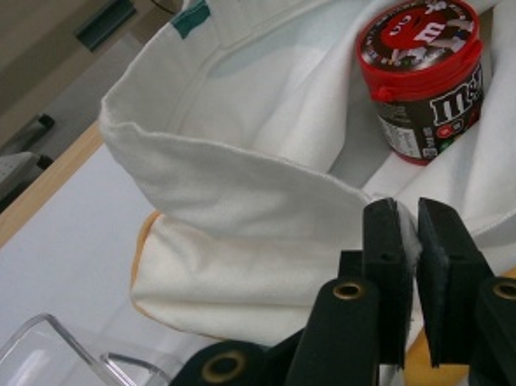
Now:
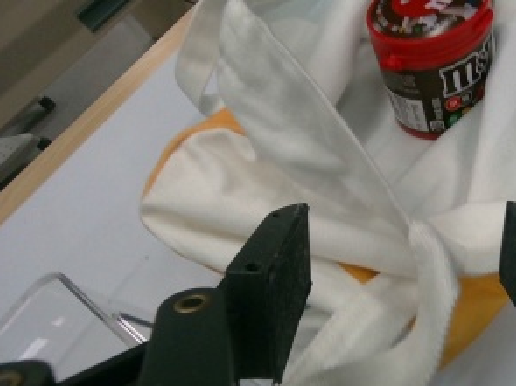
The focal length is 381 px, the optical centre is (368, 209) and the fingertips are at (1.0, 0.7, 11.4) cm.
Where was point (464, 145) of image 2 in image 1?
[456, 171]
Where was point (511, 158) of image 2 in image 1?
[507, 182]
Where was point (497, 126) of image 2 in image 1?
[492, 150]
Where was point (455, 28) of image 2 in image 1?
[444, 61]
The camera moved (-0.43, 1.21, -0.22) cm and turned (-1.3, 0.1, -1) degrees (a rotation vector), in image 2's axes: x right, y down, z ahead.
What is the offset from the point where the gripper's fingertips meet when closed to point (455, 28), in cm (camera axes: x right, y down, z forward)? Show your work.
Same point in image 1: (444, 61)
Lens distortion: small
Without the rotation = (444, 61) rotated by (1.3, -0.1, 1) degrees = (447, 52)
Parallax in y = 52 - 28 = 24 px
Pixels from centre = 52 - 209 = -157 px
Depth = (focal length × move down - pixels from centre × move ahead) / parallax = (381 × 1.21 - (-157) × (-0.22)) / 24 = (461.01 - 34.54) / 24 = 426.47 / 24 = 17.8 cm
Right of the camera = (x - centre x) × depth / focal length = (455 - 368) × 17.8 / 381 = 4.1 cm
Down from the camera = (y - centre y) × depth / focal length = (28 - 209) × 17.8 / 381 = -8.5 cm
Offset = (right, down, depth) - fingertips = (4.1, -8.5, 17.8) - (1.0, 0.7, 11.4) = (3.1, -9.2, 6.4) cm
Between the fingers? no
